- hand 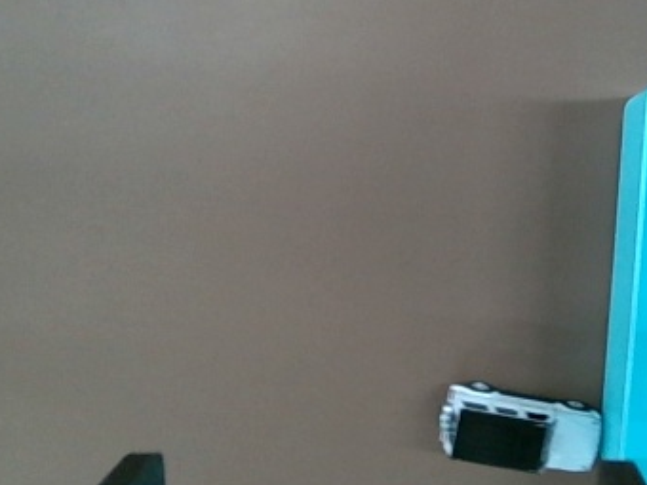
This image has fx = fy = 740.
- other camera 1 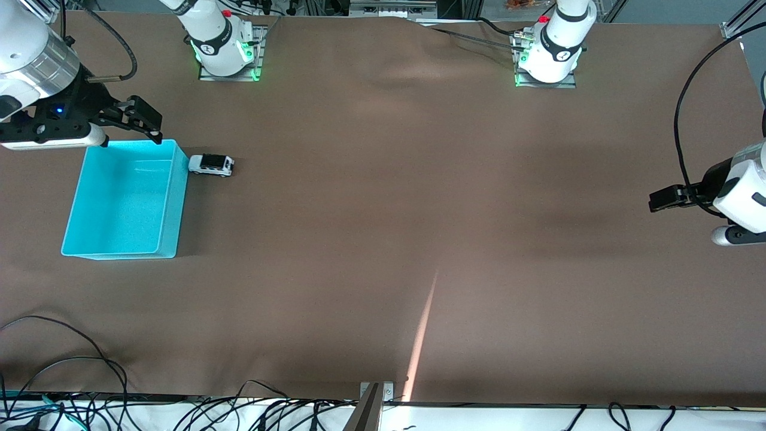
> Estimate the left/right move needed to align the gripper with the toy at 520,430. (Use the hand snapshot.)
Right: 0.079 m
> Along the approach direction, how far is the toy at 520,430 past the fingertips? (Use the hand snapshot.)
Approx. 0.388 m
